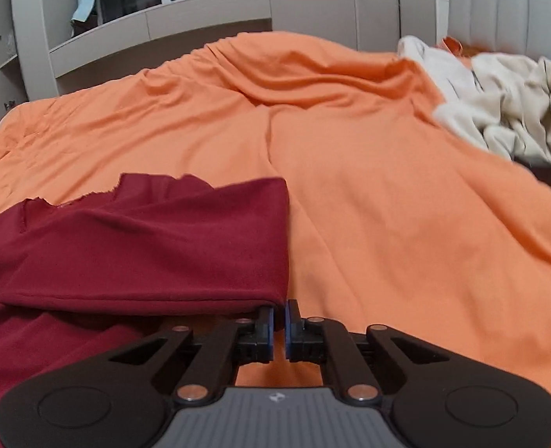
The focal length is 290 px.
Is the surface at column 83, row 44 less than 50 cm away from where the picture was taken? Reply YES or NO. NO
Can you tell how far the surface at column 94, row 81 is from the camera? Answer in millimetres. 1484 mm
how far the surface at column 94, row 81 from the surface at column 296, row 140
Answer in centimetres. 189.0 cm
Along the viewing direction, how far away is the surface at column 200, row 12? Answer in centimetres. 122.1 cm
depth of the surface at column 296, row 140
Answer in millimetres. 336 mm
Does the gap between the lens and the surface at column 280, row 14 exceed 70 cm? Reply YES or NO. YES
